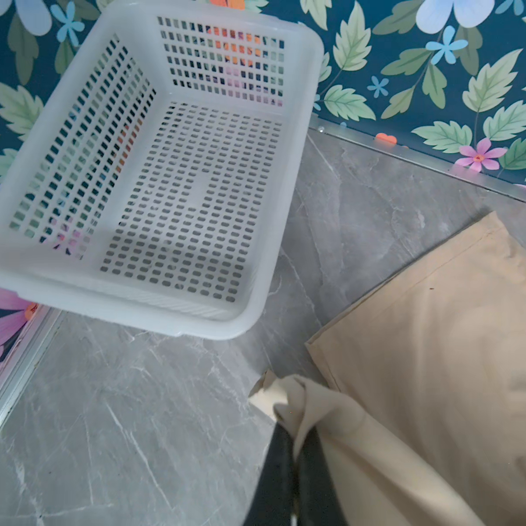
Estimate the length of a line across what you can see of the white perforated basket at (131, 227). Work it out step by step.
Actual size ≈ 26.5 cm
Edges: (31, 130), (291, 193)
Apparent size = √((291 - 31)² + (193 - 130)²) = 268 px
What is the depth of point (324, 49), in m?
0.369
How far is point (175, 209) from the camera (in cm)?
38.0
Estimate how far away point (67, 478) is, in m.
0.298
